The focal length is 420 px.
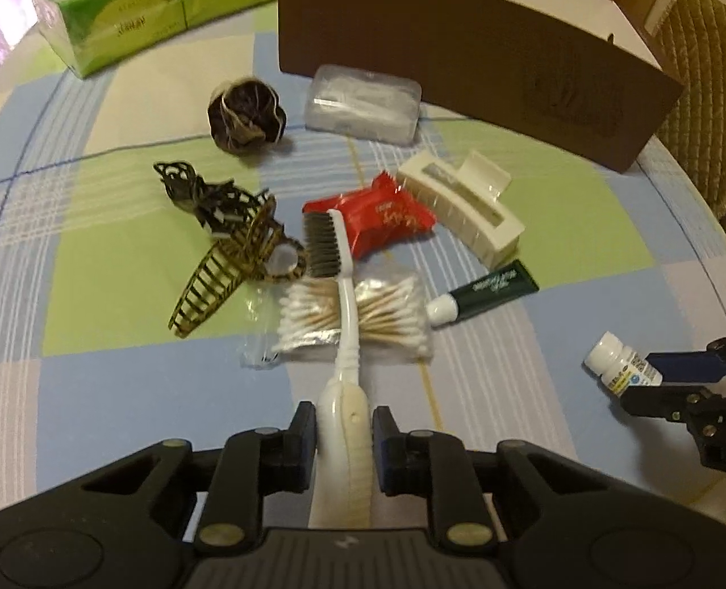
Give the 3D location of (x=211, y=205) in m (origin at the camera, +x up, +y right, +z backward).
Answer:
(0.048, -0.080, -0.212)

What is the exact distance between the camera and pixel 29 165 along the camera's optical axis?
264 mm

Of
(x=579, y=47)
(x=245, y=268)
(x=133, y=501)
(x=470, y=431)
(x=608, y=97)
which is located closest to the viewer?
(x=133, y=501)

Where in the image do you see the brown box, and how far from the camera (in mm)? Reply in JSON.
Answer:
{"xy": [469, 51], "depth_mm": 286}

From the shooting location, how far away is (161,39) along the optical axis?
14.33 inches

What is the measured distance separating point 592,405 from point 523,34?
0.866 feet

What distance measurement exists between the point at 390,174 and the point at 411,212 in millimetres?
56

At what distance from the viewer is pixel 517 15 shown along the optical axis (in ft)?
0.807

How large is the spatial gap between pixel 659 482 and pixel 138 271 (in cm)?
34.8

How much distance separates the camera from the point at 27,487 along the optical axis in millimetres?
154

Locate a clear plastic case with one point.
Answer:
[364, 102]

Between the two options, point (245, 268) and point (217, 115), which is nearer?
point (245, 268)

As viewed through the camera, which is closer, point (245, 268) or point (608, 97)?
point (245, 268)

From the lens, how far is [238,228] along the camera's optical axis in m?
0.210

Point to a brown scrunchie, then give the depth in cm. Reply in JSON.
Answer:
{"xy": [245, 114], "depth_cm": 25.9}

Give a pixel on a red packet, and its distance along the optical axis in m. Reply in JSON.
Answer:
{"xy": [384, 213], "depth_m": 0.239}

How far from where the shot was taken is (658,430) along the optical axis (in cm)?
21.4

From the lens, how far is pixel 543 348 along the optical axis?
23.5cm

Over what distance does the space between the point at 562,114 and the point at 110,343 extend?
0.374m

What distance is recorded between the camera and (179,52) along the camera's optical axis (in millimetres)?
356

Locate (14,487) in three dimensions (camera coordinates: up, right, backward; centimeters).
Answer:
(-10.3, -18.8, -15.2)

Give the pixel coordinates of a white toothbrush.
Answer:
(343, 346)
